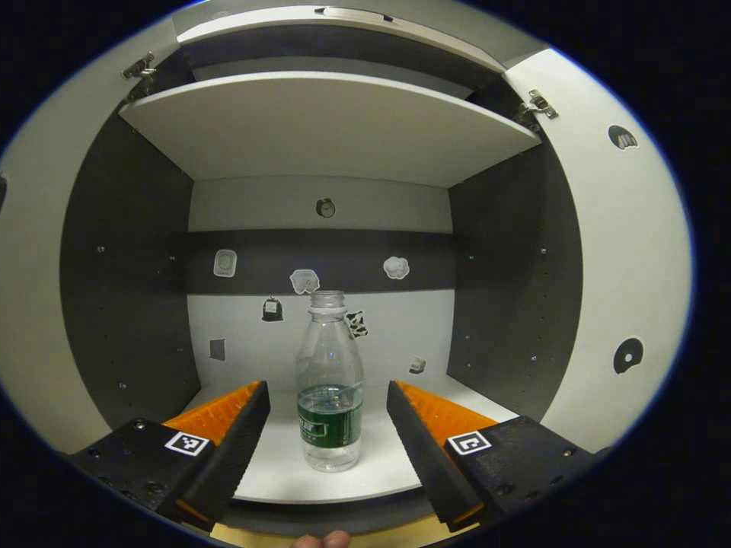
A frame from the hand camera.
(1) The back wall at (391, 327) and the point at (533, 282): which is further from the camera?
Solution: back wall at (391, 327)
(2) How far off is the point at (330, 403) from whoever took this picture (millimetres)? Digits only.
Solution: 170
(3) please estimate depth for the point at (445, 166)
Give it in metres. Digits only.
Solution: 0.35
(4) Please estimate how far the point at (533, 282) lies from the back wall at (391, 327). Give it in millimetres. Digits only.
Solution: 248
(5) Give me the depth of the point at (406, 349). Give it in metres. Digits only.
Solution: 0.42
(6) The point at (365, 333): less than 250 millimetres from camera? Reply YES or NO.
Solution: NO
